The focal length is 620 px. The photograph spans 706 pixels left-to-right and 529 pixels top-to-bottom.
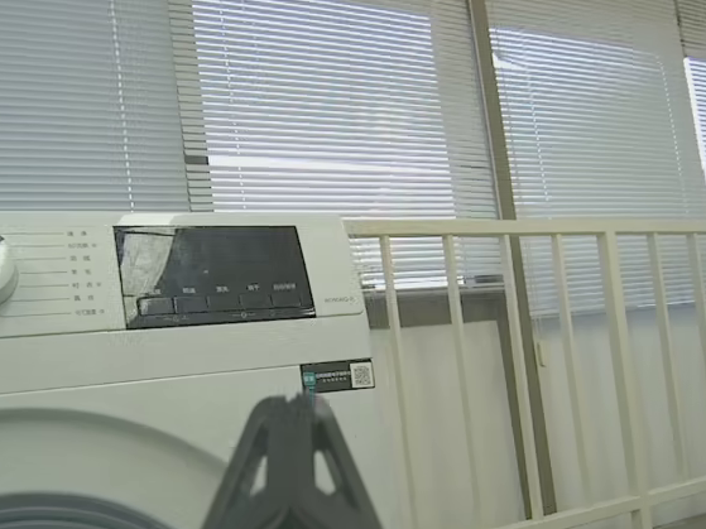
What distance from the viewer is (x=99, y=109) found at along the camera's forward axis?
128.2 centimetres

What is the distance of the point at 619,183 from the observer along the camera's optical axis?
5.810 feet

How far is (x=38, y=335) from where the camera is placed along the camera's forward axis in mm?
408

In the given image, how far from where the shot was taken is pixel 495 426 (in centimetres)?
150.1

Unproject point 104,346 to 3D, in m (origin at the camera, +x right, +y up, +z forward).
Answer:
(-0.175, -0.059, 0.425)

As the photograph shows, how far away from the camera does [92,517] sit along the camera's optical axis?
38.7 centimetres

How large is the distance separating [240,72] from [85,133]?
381 millimetres

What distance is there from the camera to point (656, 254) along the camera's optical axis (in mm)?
1642

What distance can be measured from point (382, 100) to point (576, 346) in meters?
0.766

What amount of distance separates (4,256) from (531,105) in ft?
5.102

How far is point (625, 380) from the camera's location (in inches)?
59.86

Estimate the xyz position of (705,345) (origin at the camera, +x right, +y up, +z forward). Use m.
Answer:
(0.928, -0.217, 1.682)

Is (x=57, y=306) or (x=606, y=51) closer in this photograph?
(x=57, y=306)

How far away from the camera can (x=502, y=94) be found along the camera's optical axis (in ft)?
5.558

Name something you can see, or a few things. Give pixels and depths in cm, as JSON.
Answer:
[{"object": "white railing", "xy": [639, 366], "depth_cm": 159.0}]

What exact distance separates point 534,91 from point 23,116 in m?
1.269

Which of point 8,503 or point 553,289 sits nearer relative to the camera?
point 8,503
